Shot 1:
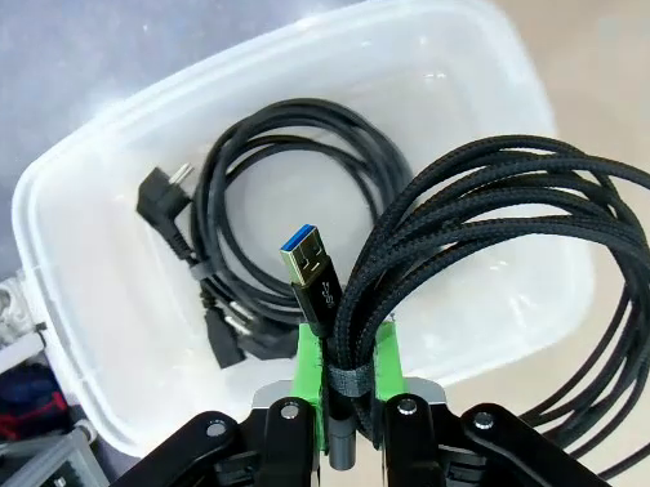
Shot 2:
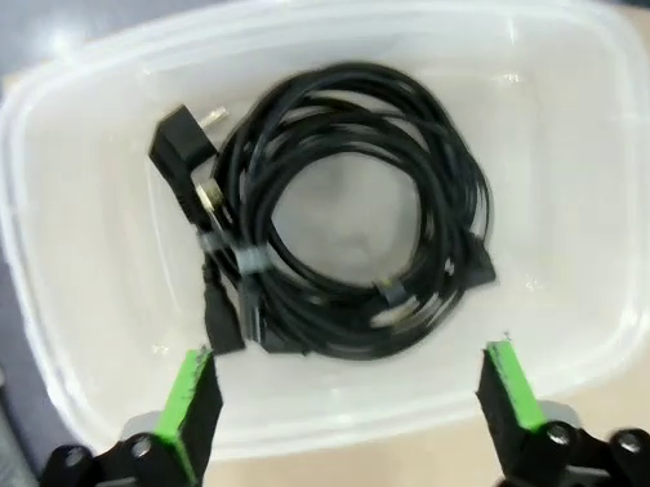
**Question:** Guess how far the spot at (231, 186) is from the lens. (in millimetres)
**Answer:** 261

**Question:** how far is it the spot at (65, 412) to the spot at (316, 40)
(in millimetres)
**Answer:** 231

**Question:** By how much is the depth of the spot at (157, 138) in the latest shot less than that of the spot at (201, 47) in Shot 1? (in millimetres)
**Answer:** 990

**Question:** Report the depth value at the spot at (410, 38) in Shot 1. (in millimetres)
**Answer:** 268

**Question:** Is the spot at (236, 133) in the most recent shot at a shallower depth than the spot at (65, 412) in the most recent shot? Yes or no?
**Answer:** No

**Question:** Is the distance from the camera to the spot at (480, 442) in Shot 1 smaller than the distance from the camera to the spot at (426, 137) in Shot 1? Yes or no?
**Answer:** Yes

